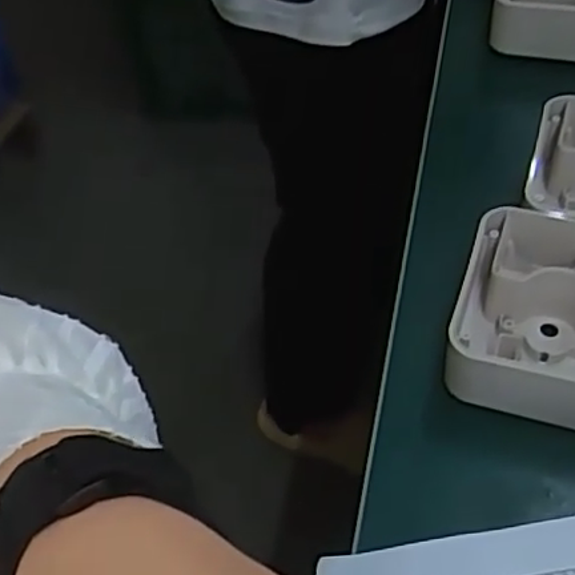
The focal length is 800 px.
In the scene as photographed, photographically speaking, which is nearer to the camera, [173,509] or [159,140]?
[173,509]

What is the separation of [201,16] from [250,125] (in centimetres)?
24.5

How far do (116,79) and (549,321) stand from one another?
1.550 meters

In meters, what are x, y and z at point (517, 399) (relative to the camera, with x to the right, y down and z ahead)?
(0.105, 0.052, 0.366)

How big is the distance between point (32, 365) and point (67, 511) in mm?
94

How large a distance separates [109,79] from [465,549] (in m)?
1.658

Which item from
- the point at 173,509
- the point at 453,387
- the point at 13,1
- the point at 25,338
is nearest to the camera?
the point at 173,509

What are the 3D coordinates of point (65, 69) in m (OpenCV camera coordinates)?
(-0.489, -0.480, 1.779)

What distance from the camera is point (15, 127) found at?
1.752 meters

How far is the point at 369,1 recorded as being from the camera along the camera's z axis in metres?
0.620

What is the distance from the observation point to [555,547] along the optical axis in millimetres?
291

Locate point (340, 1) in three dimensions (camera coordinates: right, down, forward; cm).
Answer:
(4.0, -21.6, 61.2)

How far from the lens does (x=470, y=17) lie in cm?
59.7

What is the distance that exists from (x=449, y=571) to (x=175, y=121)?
1613 millimetres

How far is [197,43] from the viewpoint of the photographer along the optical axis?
5.482ft

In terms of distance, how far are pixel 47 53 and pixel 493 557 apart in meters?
1.701

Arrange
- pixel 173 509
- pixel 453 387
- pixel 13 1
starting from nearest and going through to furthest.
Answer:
pixel 173 509 → pixel 453 387 → pixel 13 1

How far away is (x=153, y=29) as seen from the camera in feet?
5.569

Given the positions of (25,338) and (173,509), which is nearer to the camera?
(173,509)

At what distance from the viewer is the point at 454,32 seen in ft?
1.964

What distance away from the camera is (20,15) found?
174.3 centimetres

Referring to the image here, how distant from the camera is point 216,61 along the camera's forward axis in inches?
66.33
